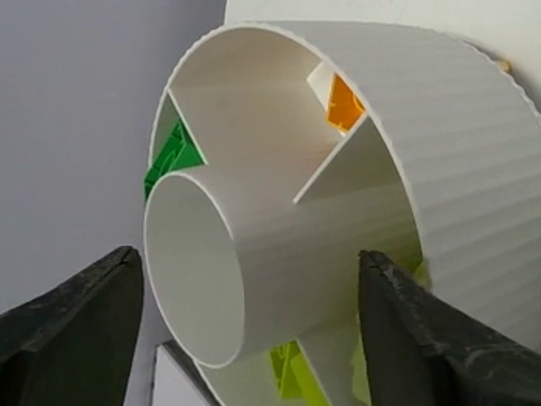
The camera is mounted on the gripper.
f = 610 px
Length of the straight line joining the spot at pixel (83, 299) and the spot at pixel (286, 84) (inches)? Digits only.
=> 6.6
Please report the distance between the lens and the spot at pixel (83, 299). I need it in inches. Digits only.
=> 4.2
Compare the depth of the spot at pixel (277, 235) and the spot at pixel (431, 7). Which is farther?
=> spot at pixel (431, 7)
